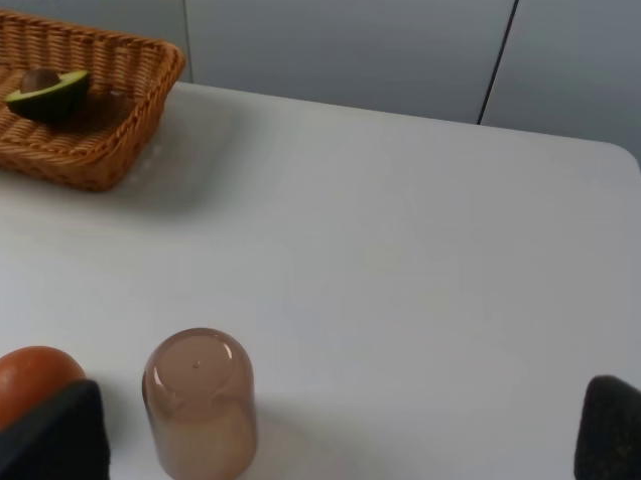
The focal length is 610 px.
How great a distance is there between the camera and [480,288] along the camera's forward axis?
531mm

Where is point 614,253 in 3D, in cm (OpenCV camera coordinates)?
(27.3, 1.2, 57.6)

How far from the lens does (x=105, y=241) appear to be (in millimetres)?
534

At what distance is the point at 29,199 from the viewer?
1.833ft

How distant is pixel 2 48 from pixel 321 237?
1.356ft

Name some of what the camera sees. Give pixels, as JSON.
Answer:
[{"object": "basket", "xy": [111, 129]}]

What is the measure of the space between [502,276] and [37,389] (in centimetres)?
37.6

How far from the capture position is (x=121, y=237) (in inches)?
21.19

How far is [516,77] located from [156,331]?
506 millimetres

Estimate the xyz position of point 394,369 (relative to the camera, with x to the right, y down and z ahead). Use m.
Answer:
(0.056, 0.099, 0.467)

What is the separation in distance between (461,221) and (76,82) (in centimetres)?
39.1

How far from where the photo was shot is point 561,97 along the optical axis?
730mm

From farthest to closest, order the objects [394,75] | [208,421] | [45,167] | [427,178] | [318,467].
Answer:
[394,75] → [427,178] → [45,167] → [318,467] → [208,421]

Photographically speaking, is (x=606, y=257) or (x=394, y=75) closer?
(x=606, y=257)

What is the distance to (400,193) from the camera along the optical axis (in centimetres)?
60.8

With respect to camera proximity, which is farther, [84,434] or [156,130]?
[156,130]

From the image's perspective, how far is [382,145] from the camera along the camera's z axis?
2.158 ft

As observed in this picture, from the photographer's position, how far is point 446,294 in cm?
52.3
